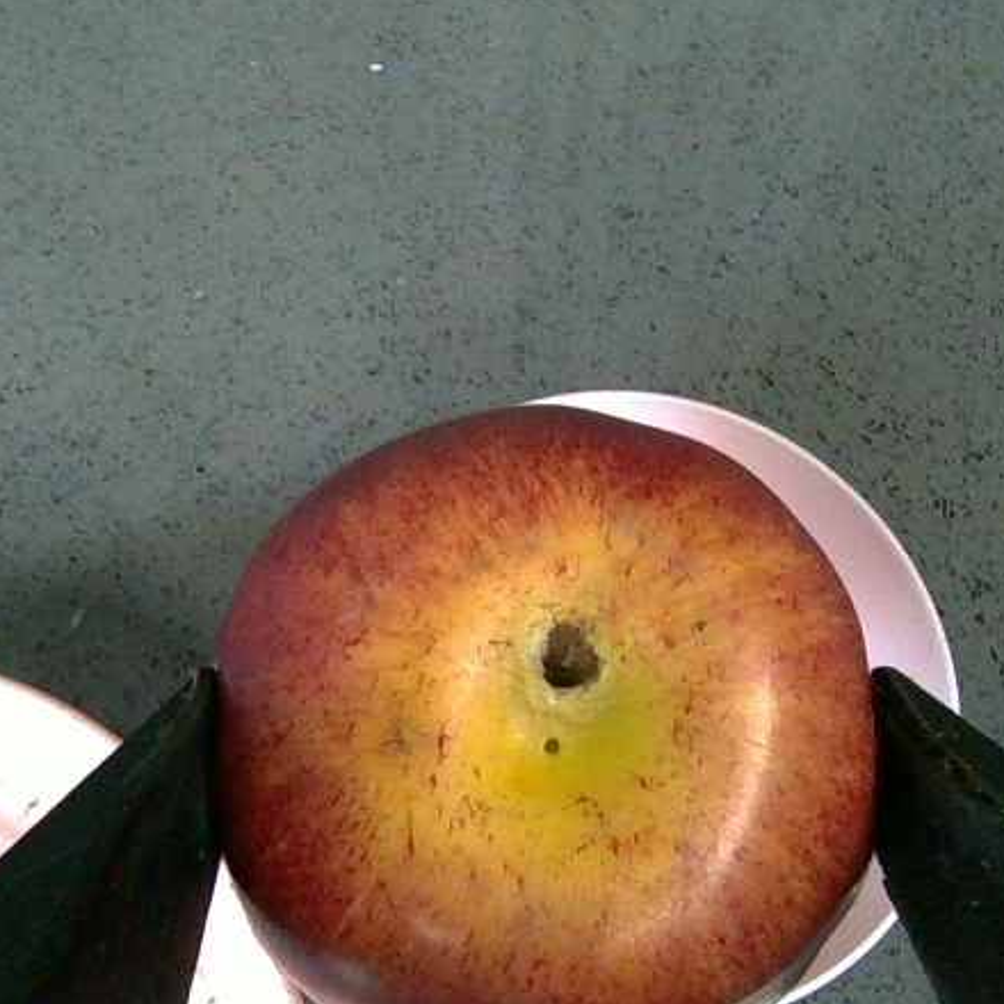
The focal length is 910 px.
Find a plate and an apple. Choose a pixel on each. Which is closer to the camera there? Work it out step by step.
Plate: pixel (891, 596), depth ≈ 18.2 cm
Apple: pixel (546, 745), depth ≈ 8.0 cm
Depths: 8.0 < 18.2
Closer to the camera: apple
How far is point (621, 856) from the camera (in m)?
0.077
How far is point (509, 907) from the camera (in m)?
0.076
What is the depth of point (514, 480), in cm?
8.9
